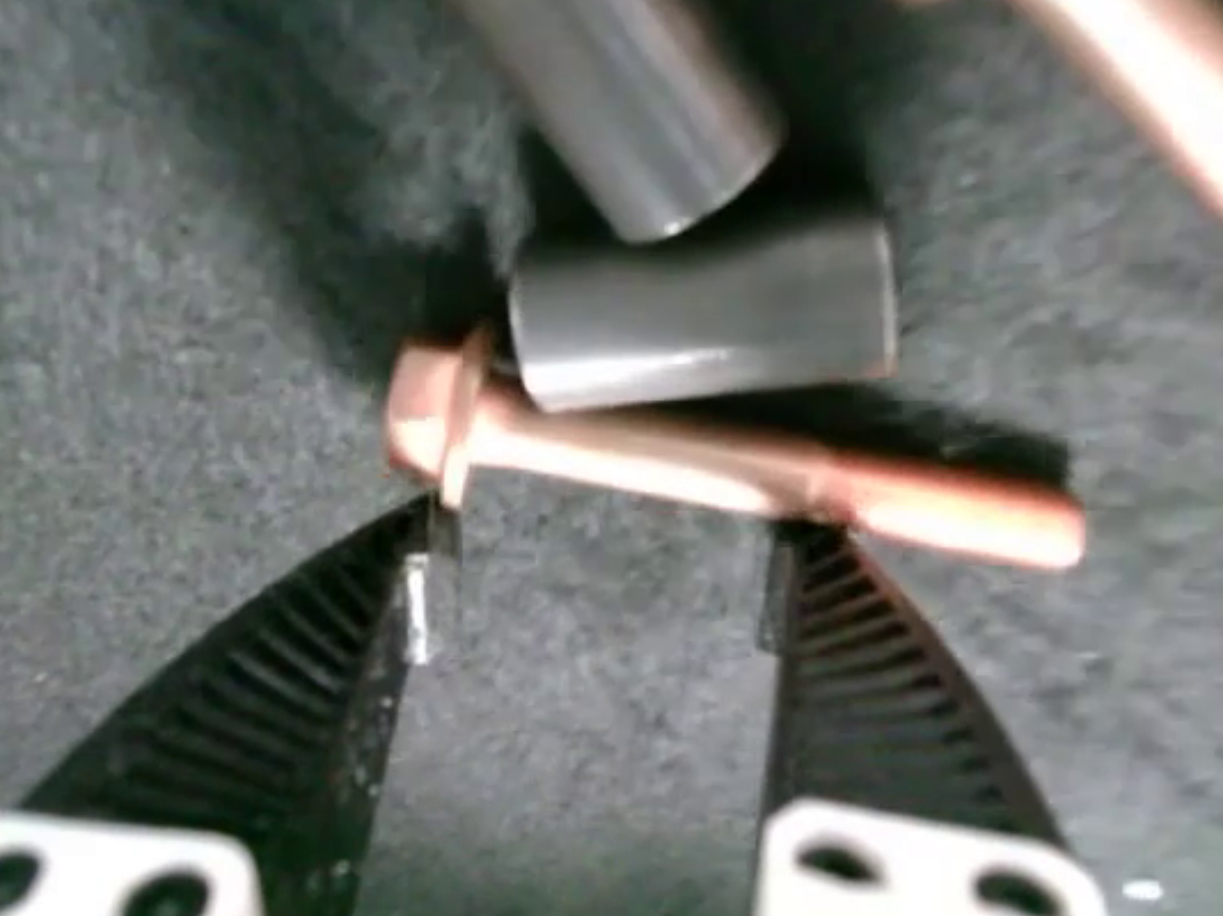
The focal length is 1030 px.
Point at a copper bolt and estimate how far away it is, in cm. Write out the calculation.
Position in the image: (720, 470)
Edges: (386, 410), (1010, 476)
Span in pixels = √((1010 − 386)² + (476 − 410)²) = 627 px
Physical span ≈ 7.1 cm
Depth = focal length × physical span ÷ span in pixels = 1030 × 7.1 ÷ 627 = 11.7 cm
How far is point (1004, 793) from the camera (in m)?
0.08
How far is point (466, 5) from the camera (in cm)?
9.0
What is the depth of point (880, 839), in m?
0.08
